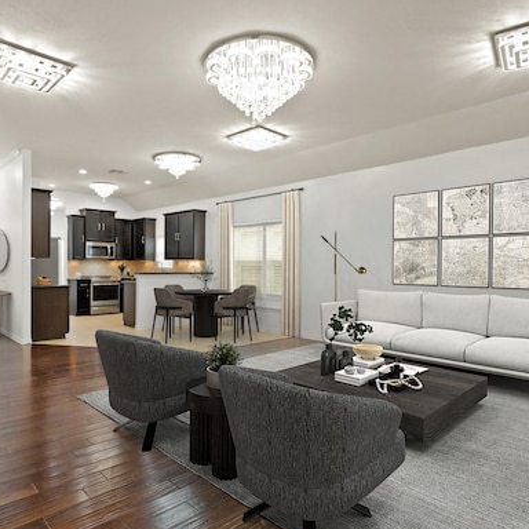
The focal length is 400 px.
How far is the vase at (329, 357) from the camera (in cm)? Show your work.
Edges: (330, 343), (330, 375)
True size ~ 29.7 cm
Size in the image = 375 - 343 = 32 px
Depth = focal length * true size / size in the image = 400 * 29.7 / 32 = 371.2 cm
